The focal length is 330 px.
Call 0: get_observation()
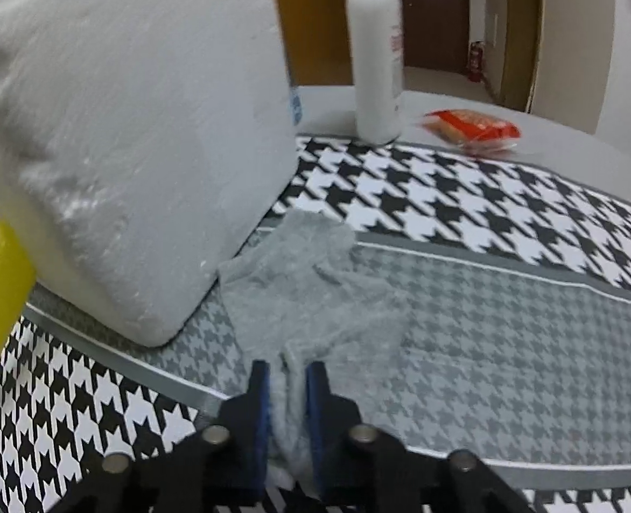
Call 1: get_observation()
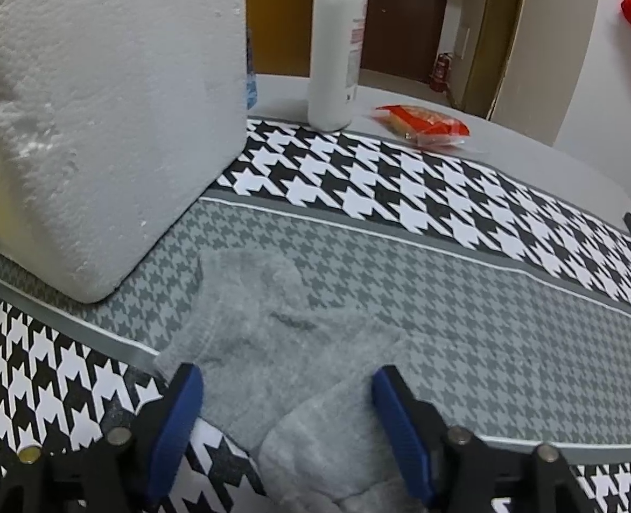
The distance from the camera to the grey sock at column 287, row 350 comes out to 0.13 meters.
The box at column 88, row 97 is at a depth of 0.09 meters.
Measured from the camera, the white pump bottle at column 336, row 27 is 0.21 meters away.
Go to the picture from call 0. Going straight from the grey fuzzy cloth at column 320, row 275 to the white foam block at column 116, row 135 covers 0.11 meters.
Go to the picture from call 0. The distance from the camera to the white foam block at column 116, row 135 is 0.09 meters.
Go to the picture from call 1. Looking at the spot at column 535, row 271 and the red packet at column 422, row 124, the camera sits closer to the spot at column 535, row 271.
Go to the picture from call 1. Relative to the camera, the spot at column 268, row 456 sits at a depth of 0.10 meters.
